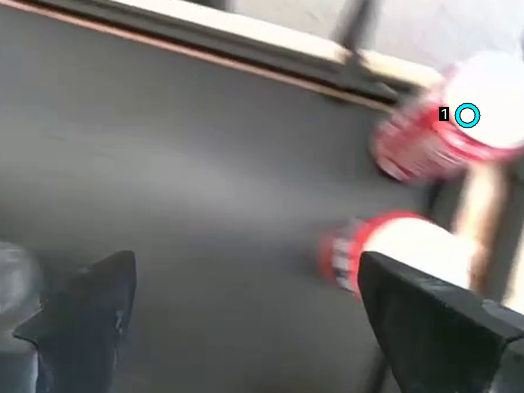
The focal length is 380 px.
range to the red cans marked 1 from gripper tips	20 cm
